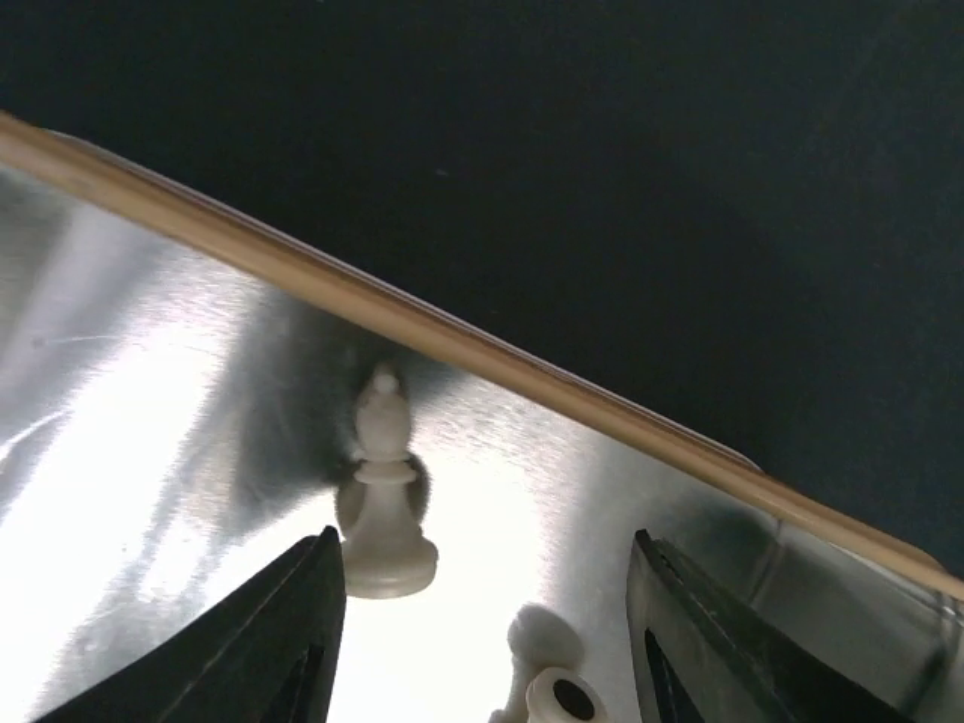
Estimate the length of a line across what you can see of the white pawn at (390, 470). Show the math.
Real span ≈ 4.2 cm
Edge pixels: (390, 369), (390, 597)
Span in pixels = 597 - 369 = 228 px
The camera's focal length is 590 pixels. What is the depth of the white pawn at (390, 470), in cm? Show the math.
Depth = focal length * real span / span in pixels = 590 * 4.2 / 228 = 10.9 cm
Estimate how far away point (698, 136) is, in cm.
12.1
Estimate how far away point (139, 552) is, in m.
0.110
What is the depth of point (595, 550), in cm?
13.2
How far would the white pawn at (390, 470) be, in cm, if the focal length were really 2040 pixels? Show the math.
Depth = focal length * real span / span in pixels = 2040 * 4.2 / 228 = 37.6 cm
